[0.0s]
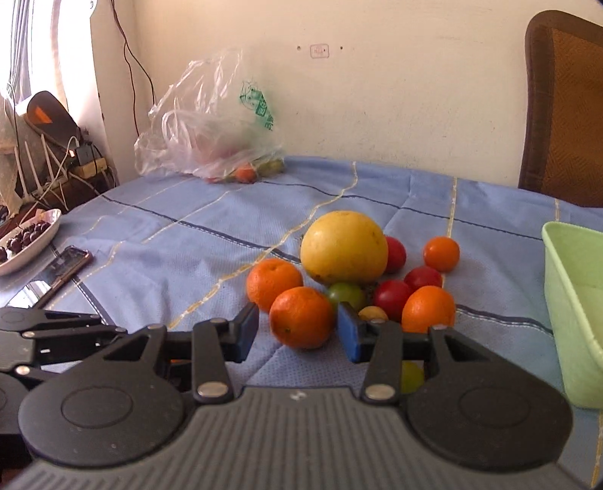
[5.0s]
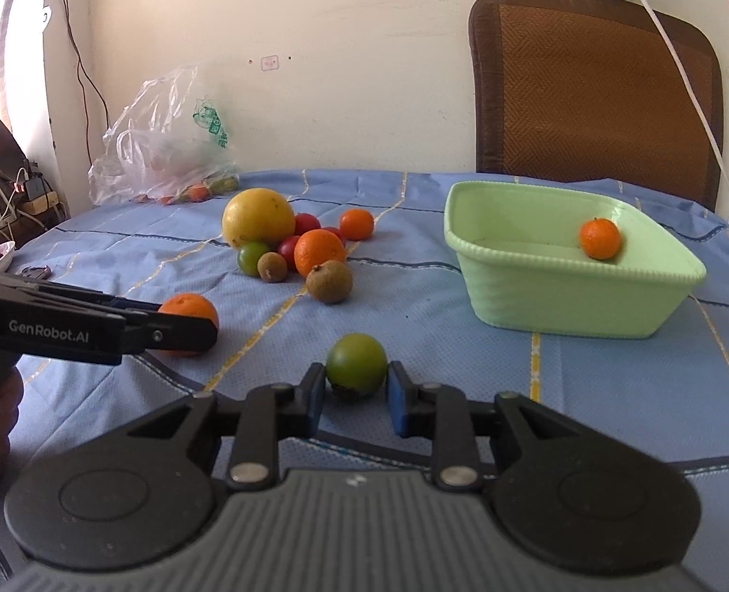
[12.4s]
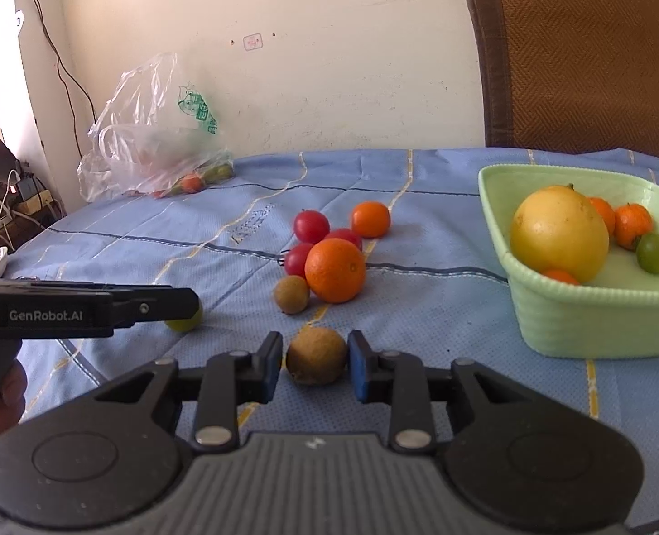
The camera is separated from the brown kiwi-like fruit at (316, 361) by 13cm.
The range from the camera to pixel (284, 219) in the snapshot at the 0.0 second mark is 33cm.
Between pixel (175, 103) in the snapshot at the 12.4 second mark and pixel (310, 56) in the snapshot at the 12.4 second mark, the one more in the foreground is pixel (310, 56) in the snapshot at the 12.4 second mark.
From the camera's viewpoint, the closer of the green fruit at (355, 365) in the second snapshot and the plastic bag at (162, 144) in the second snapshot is the green fruit.
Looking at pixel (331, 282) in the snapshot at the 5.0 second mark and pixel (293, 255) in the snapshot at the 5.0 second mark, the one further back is pixel (293, 255) in the snapshot at the 5.0 second mark.
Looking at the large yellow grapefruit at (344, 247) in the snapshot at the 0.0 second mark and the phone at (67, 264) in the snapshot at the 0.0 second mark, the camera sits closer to the large yellow grapefruit.
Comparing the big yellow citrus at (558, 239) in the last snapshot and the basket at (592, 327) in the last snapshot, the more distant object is the big yellow citrus.
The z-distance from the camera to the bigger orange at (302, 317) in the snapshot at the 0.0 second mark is 14cm.
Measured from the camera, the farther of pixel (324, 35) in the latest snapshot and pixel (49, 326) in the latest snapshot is pixel (324, 35) in the latest snapshot.
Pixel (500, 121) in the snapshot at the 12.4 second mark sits 35cm from the camera.
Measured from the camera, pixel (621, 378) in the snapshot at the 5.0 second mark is 15cm away.
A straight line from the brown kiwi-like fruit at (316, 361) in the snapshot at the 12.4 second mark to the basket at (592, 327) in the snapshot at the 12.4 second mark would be 12cm long.
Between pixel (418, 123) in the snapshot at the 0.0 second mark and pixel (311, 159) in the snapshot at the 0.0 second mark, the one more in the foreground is pixel (418, 123) in the snapshot at the 0.0 second mark.
